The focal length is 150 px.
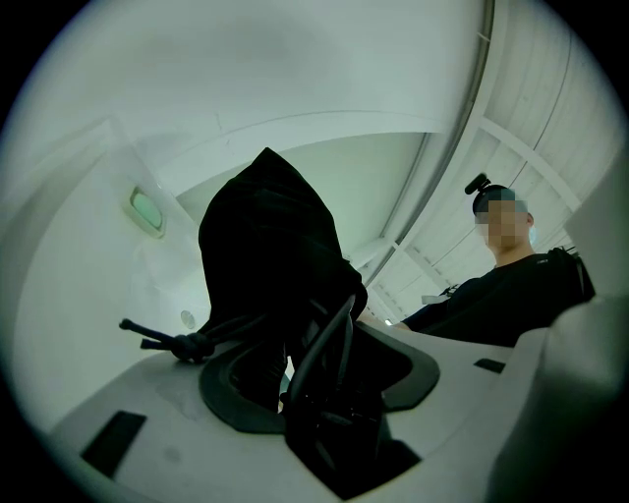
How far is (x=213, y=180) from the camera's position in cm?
44.7

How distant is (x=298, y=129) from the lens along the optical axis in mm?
372

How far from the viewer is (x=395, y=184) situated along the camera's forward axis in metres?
1.314

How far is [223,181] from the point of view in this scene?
0.474m

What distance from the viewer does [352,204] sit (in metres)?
1.145

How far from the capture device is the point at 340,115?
1.296 feet

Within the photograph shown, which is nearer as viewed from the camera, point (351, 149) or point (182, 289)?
point (182, 289)

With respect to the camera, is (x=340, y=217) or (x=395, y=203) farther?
(x=395, y=203)

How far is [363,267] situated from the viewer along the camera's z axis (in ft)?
10.874

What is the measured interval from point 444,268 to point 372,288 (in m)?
2.189

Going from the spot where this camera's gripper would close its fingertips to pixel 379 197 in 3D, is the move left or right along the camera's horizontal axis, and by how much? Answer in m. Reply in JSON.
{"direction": "right", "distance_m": 0.612}

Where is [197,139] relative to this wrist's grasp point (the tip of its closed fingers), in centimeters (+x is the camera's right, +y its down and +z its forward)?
(-29.2, -32.1, 13.6)

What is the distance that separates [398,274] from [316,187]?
9.096 feet

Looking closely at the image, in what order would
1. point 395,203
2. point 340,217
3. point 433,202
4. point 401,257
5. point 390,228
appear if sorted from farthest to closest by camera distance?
point 401,257, point 390,228, point 395,203, point 433,202, point 340,217

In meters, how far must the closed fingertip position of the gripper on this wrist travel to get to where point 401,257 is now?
2.816

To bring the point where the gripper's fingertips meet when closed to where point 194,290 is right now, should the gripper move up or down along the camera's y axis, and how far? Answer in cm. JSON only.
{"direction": "down", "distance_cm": 8.2}

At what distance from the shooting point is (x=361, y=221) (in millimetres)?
1465

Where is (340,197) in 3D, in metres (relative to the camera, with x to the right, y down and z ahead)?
(0.170, -0.367, 0.988)

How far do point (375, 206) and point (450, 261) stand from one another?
1.506 meters

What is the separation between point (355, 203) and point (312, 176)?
56.1 centimetres

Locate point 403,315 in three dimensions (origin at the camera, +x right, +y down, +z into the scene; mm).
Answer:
(2267, 1695, 3338)

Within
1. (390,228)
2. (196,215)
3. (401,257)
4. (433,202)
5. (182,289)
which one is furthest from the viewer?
(401,257)

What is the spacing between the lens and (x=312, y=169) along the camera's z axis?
0.681 metres

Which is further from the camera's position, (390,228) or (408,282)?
(408,282)

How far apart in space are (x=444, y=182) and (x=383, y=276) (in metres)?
2.492

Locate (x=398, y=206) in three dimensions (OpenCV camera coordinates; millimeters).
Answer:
(1060, -565, 1720)

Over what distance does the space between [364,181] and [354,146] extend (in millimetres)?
325
